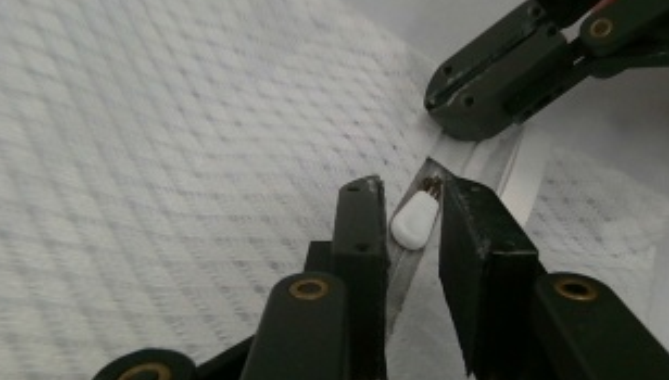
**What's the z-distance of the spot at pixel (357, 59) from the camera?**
15.1 cm.

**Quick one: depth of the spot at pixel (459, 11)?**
17.5 cm.

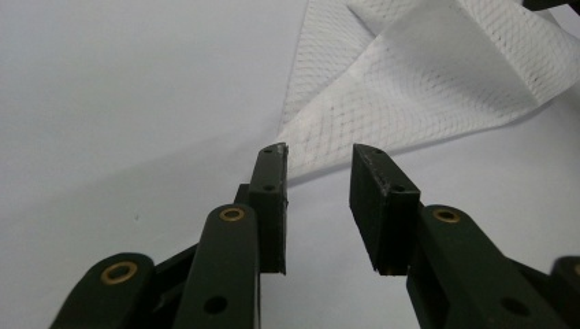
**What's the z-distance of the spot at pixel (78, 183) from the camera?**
12.1 cm.

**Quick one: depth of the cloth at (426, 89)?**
22.4 cm.

